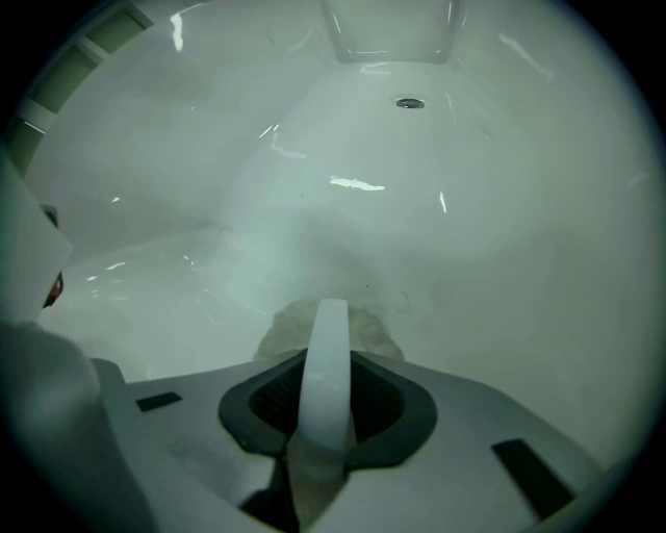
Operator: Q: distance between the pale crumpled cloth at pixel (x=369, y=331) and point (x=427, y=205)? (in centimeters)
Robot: ~18.8 cm
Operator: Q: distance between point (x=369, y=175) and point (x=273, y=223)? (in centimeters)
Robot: ~18.0 cm
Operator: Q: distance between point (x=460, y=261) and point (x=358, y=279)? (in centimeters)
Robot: ~13.3 cm
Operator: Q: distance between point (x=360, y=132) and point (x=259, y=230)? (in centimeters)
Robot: ~28.1 cm
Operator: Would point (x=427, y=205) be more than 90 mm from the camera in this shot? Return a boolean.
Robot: true
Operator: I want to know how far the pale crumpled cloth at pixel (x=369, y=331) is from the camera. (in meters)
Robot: ~0.182 m
